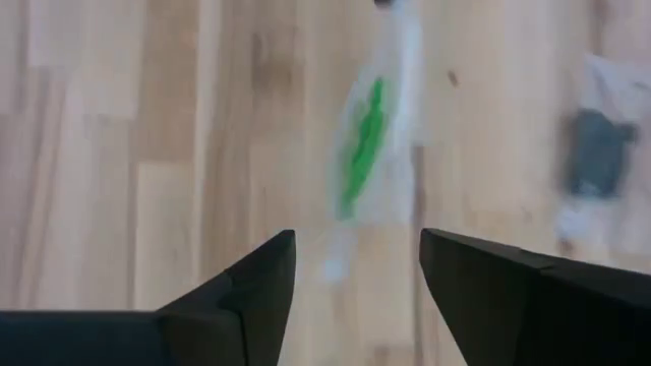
In this image, the depth of the point at (212, 151) is roughly two hundred sixty-five millimetres.
Looking through the camera, the point at (332, 137) is about two hundred seventy-three millimetres away.
Measured in 3D, the distance from the point at (126, 188) to the point at (479, 329) is two hundred seventy millimetres.
The distance of the point at (212, 151) from the point at (332, 137) is about ninety-eight millimetres.
